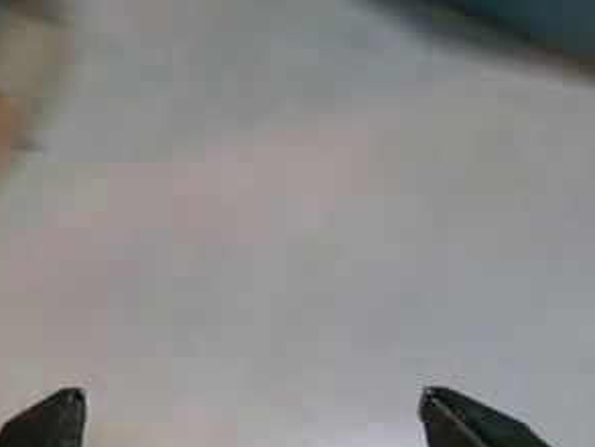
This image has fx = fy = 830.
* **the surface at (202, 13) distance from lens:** 80.1 cm
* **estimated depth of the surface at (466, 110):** 78.7 cm
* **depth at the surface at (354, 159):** 75.6 cm
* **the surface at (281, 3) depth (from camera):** 80.5 cm
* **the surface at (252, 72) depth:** 78.1 cm
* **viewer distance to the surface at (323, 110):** 77.0 cm
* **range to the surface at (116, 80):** 79.4 cm
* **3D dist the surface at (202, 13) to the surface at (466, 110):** 25.9 cm
